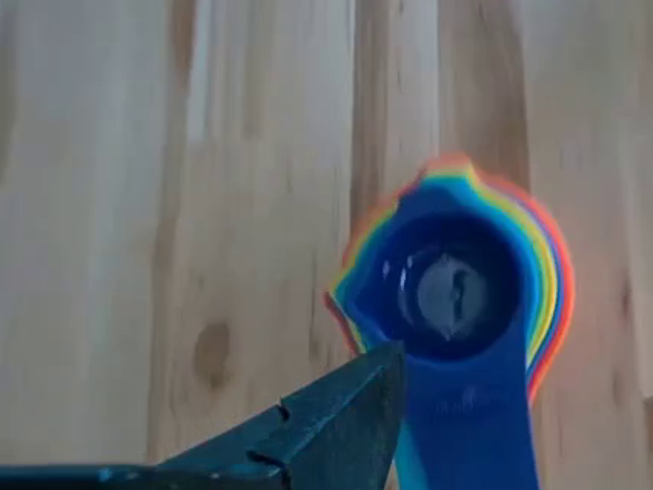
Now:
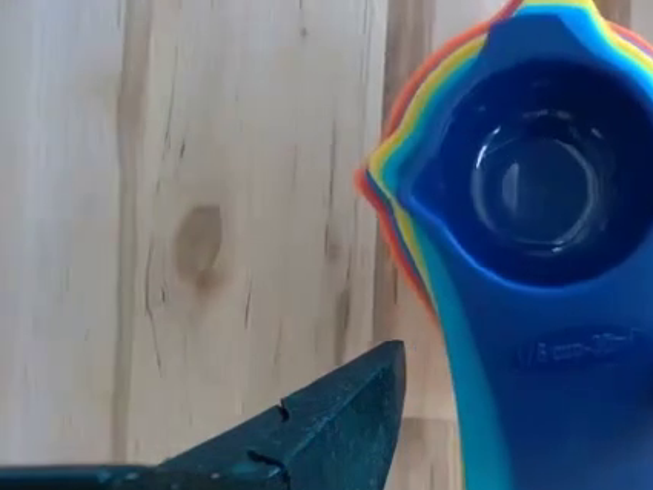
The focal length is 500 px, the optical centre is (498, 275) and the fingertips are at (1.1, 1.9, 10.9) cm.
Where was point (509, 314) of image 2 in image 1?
[421, 383]
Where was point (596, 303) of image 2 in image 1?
[478, 372]
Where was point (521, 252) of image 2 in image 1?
[429, 341]
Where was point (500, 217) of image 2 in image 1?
[417, 318]
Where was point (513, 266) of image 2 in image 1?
[424, 350]
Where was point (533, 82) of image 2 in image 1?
[432, 228]
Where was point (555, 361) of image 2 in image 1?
[456, 414]
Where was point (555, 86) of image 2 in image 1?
[447, 230]
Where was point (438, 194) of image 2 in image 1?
[374, 304]
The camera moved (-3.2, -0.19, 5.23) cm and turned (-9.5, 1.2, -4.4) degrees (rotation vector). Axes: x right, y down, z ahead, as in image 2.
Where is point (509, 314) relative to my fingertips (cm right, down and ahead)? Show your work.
In image 1: (421, 383)
Lens distortion: small
Corrected for the turn = (421, 383) rotated by (9.5, -1.2, 4.4) degrees = (407, 292)
Parallax in x = 407 - 509 = -102 px
Pixels from centre = 407 - 498 = -91 px
Depth = (focal length × move right - pixels from centre × move ahead) / parallax = (500 × (-3.2) - (-91) × 5.23) / (-102) = (-1600 - (-475.93)) / (-102) = -1124.07 / (-102) = 11.0 cm
Right of the camera = (x - centre x) × depth / focal length = (509 - 498) × 11.0 / 500 = 0.2 cm
Down from the camera = (y - centre y) × depth / focal length = (314 - 275) × 11.0 / 500 = 0.9 cm
From the fingertips = (right, down, depth) - fingertips = (0.2, 0.9, 11.0) - (1.1, 1.9, 10.9) = (-0.9, -1.0, 0.1) cm
Between the fingers? yes
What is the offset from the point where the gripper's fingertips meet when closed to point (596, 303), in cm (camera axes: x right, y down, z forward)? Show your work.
In image 1: (478, 372)
Lens distortion: small
Corrected for the turn = (478, 372) rotated by (9.5, -1.2, 4.4) degrees = (464, 286)
Parallax in x = 464 - 596 = -132 px
Pixels from centre = 464 - 498 = -34 px
Depth = (focal length × move right - pixels from centre × move ahead) / parallax = (500 × (-3.2) - (-34) × 5.23) / (-132) = (-1600 - (-177.82)) / (-132) = -1422.18 / (-132) = 10.8 cm
Right of the camera = (x - centre x) × depth / focal length = (596 - 498) × 10.8 / 500 = 2.1 cm
Down from the camera = (y - centre y) × depth / focal length = (303 - 275) × 10.8 / 500 = 0.6 cm
From the fingertips = (right, down, depth) - fingertips = (2.1, 0.6, 10.8) - (1.1, 1.9, 10.9) = (1.0, -1.3, -0.1) cm
Between the fingers? maybe
